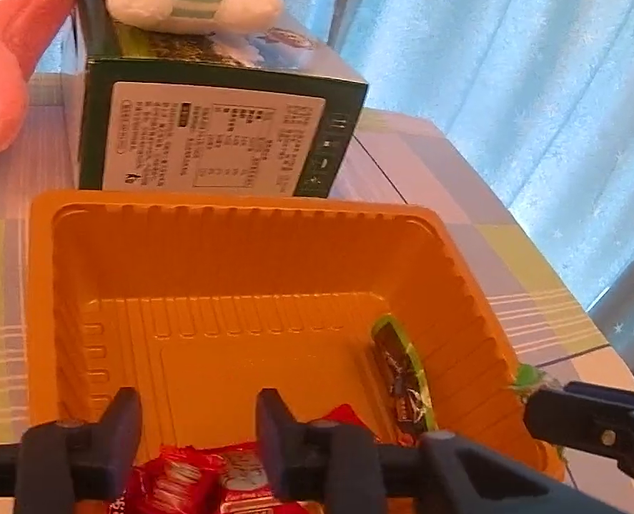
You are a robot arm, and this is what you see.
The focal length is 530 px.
**Question:** Depth reading at the spot at pixel (611, 126)?
1: 80.8 centimetres
2: 171.2 centimetres
3: 362.4 centimetres
4: 767.4 centimetres
**Answer:** 1

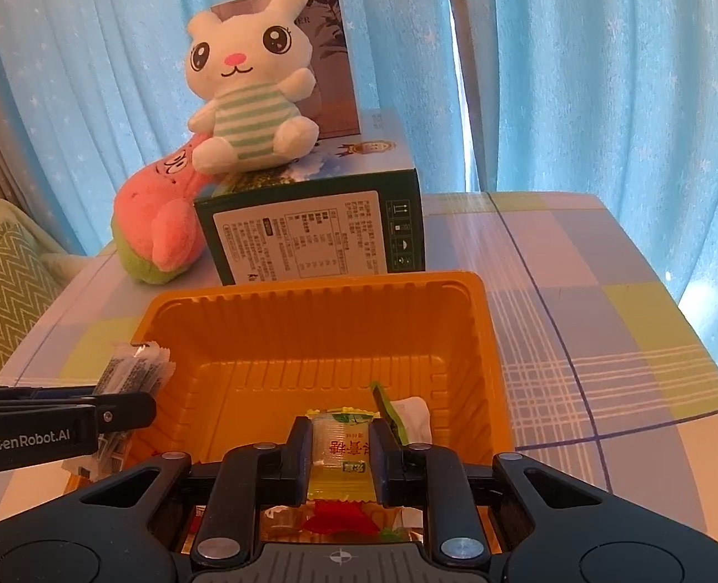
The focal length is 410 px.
**Question:** Depth reading at the spot at pixel (177, 188)?
1: 44.9 centimetres
2: 211.4 centimetres
3: 97.4 centimetres
4: 459.0 centimetres
**Answer:** 1

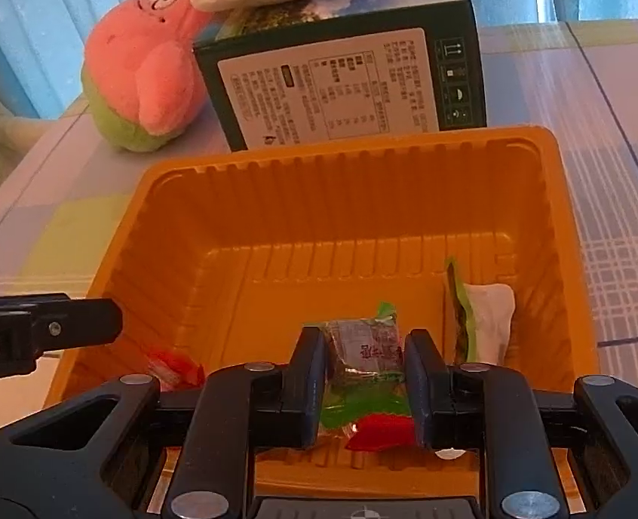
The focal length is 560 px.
**Question:** Depth reading at the spot at pixel (108, 194)?
1: 30.9 centimetres
2: 83.1 centimetres
3: 50.6 centimetres
**Answer:** 3

